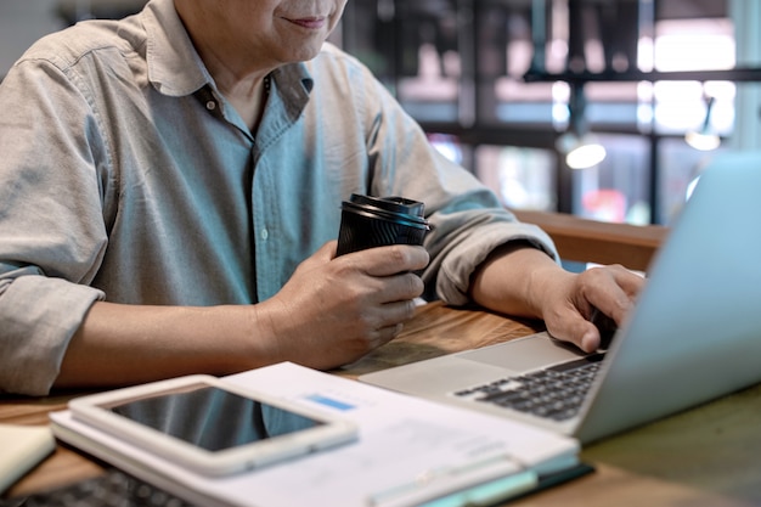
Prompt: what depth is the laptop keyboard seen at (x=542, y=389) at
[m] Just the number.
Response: 1.42

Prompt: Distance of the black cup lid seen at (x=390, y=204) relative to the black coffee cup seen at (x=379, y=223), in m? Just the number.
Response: 0.02

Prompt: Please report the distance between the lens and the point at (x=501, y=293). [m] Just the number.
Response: 1.82

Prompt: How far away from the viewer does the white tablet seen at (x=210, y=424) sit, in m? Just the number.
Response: 1.29

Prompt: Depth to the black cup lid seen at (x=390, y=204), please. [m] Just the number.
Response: 1.56

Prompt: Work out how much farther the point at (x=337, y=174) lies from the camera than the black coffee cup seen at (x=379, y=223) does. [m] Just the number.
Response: 0.48

